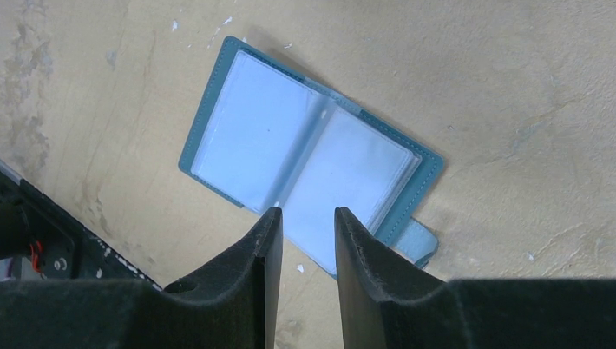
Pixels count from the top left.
distance from camera to the spot at pixel (290, 5)	24.6 centimetres
nearer of the spot at pixel (170, 4) and the spot at pixel (92, 200)	the spot at pixel (170, 4)
the spot at pixel (71, 217) observed depth	40.5 centimetres
depth gap the spot at pixel (59, 121) vs the spot at pixel (603, 2)	22.7 centimetres
the spot at pixel (83, 309) depth from viewpoint	3.3 centimetres
the spot at pixel (603, 2) to the spot at pixel (71, 217) straight line	47.3 centimetres
point-to-point distance the spot at pixel (92, 200)–the spot at pixel (83, 309)	40.6 centimetres
